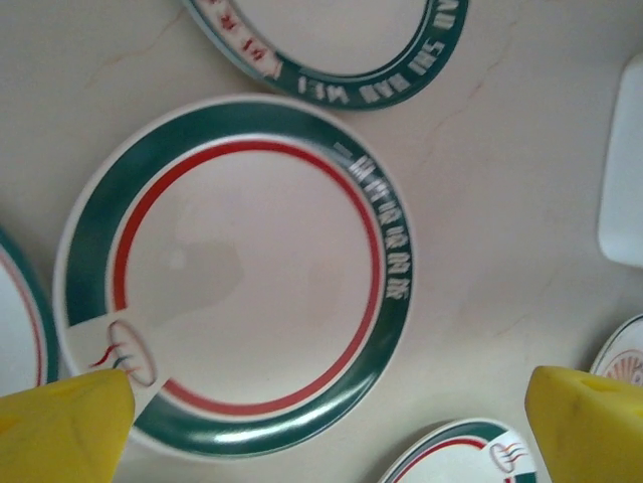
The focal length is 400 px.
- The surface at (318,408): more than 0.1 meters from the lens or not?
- yep
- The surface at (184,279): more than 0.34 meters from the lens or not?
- nope
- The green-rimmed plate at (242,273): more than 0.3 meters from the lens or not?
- nope
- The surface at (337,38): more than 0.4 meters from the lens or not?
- nope
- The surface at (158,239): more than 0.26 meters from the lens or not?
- nope
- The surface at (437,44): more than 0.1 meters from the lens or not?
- yep
